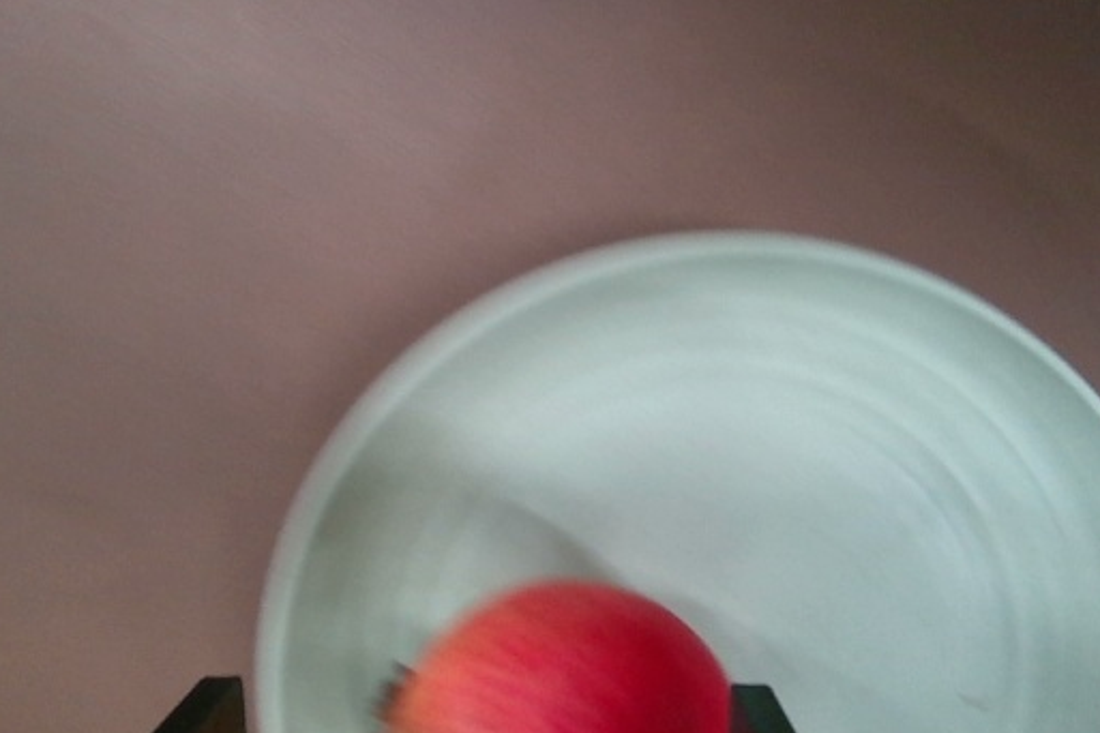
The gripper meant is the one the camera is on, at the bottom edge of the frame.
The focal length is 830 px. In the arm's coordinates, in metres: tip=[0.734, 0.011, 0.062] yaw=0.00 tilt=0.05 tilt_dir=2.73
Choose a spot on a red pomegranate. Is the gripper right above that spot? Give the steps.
Red pomegranate: at (558, 729)
Going straight down, the gripper lands at: (497, 683)
Gap right in the picture: about 0.013 m
Gap up in the picture: about -0.008 m
Picture right, in the arm's axes = (cos(yaw), sin(yaw)) = (cos(0.00), sin(0.00)) = (1.000, 0.000)
Picture up, in the arm's axes = (-sin(yaw), cos(yaw)) = (0.000, 1.000)
Move = gap right * picture right + gap up * picture up = 0.013 * (1.000, 0.000) + (-0.008) * (0.000, 1.000) = (0.013, -0.008) m
Target = tip + move = (0.734, 0.011) + (0.013, -0.008) = (0.747, 0.003) m
Distance to move = sqrt(0.013^2 + (-0.008)^2) = 0.015 m
Lined up (within 0.02 m)? 0.015 < 0.02, so yes
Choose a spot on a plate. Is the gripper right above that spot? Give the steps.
Plate: at (788, 438)
Going straight down, the gripper lands at: (497, 683)
Gap right in the picture: about 0.071 m
Gap up in the picture: about 0.044 m
Picture right, in the arm's axes = (cos(yaw), sin(yaw)) = (cos(0.00), sin(0.00)) = (1.000, 0.000)
Picture up, in the arm's axes = (-sin(yaw), cos(yaw)) = (0.000, 1.000)
Move = gap right * picture right + gap up * picture up = 0.071 * (1.000, 0.000) + 0.044 * (0.000, 1.000) = (0.071, 0.044) m
Target = tip + move = (0.734, 0.011) + (0.071, 0.044) = (0.805, 0.055) m
Distance to move = sqrt(0.071^2 + 0.044^2) = 0.084 m
Lined up (within 0.02 m)? 0.084 >= 0.02, so no
